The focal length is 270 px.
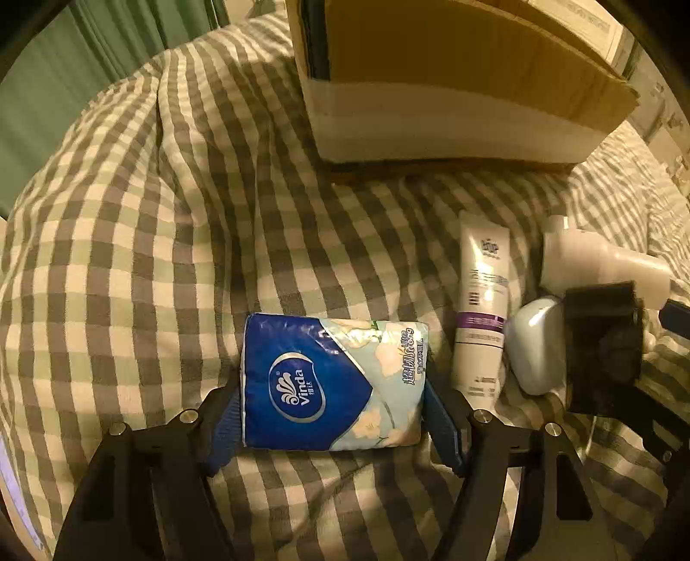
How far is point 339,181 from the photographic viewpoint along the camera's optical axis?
12.5 centimetres

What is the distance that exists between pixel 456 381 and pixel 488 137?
118 mm

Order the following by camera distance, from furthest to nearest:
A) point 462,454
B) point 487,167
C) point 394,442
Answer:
point 487,167
point 394,442
point 462,454

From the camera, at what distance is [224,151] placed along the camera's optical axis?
0.426 ft

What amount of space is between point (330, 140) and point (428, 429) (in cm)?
12.3

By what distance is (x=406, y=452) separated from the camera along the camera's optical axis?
100 millimetres

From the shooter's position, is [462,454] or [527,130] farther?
[527,130]

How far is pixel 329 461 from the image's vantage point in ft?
0.33

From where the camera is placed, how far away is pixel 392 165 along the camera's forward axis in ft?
0.39

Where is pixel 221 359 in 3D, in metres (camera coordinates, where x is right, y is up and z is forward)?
(-0.050, -0.029, 0.104)

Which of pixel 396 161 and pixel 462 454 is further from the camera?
pixel 396 161

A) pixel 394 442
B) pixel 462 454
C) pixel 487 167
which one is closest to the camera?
pixel 462 454

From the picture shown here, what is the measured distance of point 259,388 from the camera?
0.09 meters

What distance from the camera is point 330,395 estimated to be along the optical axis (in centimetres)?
9.1

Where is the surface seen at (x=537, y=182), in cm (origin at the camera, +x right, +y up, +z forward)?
(12.9, 7.1, 12.6)

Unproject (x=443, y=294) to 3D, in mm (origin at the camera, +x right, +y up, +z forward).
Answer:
(46, -1, 110)

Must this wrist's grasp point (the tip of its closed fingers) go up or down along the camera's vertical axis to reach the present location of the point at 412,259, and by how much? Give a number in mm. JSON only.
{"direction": "up", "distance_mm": 50}

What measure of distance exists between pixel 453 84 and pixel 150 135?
0.19 meters

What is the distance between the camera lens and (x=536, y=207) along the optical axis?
0.391ft

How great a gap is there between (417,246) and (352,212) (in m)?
0.03

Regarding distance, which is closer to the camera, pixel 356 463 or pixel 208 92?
pixel 356 463

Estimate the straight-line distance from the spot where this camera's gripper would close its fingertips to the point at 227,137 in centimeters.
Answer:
14.7

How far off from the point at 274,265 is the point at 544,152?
17.4cm

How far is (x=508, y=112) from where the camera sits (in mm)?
84

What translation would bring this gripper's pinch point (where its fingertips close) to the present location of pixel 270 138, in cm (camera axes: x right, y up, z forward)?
(-4.1, 12.6, 0.5)

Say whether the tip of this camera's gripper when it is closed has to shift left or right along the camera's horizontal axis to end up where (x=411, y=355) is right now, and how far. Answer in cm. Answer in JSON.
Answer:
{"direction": "right", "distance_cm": 2.8}

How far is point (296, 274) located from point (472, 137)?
10.8 centimetres
